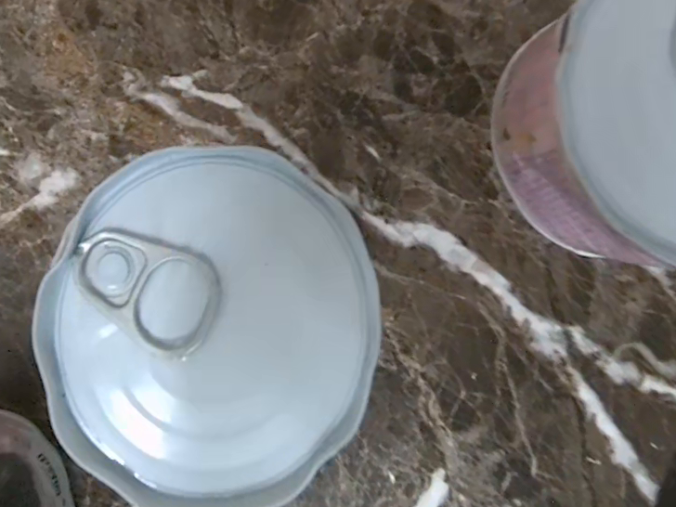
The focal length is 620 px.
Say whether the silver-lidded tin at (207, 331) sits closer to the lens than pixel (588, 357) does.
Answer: Yep
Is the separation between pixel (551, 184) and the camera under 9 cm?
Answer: Nope
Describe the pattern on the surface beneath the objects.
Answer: Brown marbling with white veins
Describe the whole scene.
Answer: A silver can with a pull-tab lid and a wavy, dented-looking rim sits on a dark brown marbled surface. Part of a pinkish-purple container with a pale top is visible at the upper right, and another round object is cut off at the lower left.
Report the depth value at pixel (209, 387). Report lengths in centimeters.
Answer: 14.2 cm
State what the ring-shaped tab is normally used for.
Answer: Pulling the lid open
